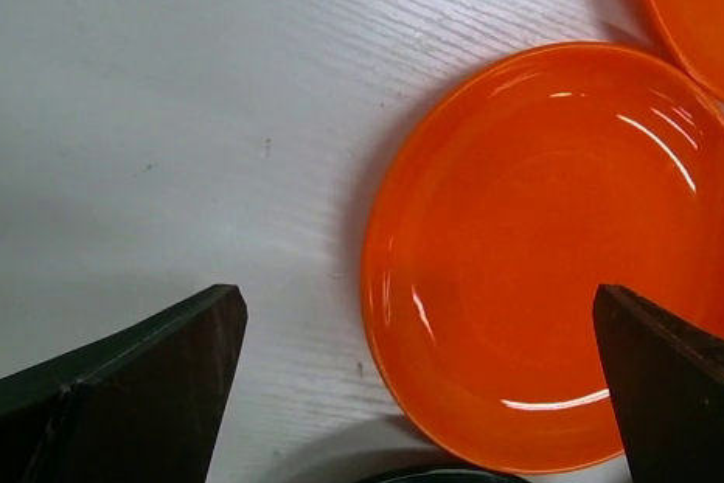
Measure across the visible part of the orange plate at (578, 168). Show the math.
True span ~ 14.8 cm
Edges: (403, 407), (704, 98)
Span in the image = sqrt((704 - 403)**2 + (407 - 98)**2) = 431 px
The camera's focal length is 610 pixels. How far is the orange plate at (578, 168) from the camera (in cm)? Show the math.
Distance = focal length * true span / span in the image = 610 * 14.8 / 431 = 20.9 cm
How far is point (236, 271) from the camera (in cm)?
18.9
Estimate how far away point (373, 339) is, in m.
0.191
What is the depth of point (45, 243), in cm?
17.2
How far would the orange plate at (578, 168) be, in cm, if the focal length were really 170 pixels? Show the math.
Distance = focal length * true span / span in the image = 170 * 14.8 / 431 = 5.8 cm
